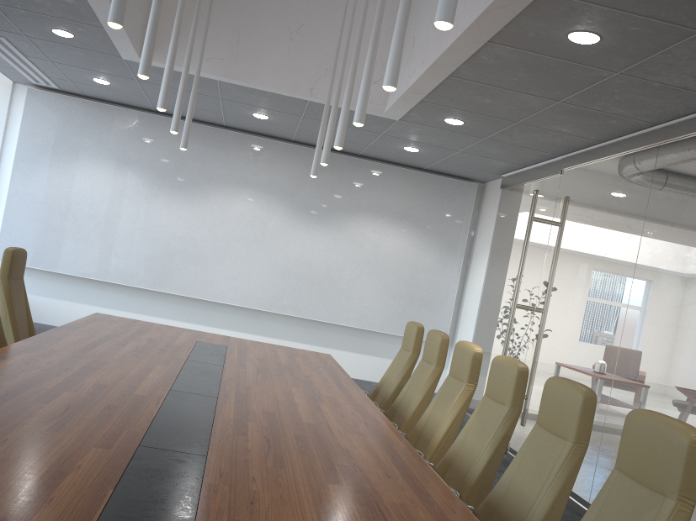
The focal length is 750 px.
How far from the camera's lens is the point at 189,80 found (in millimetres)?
8319

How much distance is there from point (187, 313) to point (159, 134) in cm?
261

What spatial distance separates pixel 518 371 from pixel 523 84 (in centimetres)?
293

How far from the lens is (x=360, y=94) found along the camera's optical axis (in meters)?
4.66

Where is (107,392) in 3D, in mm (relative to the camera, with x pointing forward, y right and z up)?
(3656, -1189, -655)

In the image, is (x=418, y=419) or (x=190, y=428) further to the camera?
(x=418, y=419)

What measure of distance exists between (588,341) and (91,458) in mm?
5544

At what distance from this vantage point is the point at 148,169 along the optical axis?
1063 cm

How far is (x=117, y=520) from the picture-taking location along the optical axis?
2.05 metres

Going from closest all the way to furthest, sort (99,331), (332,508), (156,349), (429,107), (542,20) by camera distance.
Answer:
1. (332,508)
2. (542,20)
3. (156,349)
4. (99,331)
5. (429,107)

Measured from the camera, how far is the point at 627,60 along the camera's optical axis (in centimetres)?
515

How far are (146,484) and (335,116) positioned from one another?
15.5 ft

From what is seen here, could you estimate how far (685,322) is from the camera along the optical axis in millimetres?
5661

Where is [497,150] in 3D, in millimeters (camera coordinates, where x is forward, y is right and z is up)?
(8927, 1778, 1302)

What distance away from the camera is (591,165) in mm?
7832

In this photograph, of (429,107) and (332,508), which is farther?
(429,107)

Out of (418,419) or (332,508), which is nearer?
(332,508)

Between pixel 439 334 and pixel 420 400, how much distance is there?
53 centimetres

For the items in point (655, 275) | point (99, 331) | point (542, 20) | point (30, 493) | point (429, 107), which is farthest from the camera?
point (429, 107)

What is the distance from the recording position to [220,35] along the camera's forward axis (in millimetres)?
7817

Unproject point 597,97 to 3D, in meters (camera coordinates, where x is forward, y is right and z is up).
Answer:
(6.13, 2.02, 1.32)

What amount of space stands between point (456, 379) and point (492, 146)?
171 inches

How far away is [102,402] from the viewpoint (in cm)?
342
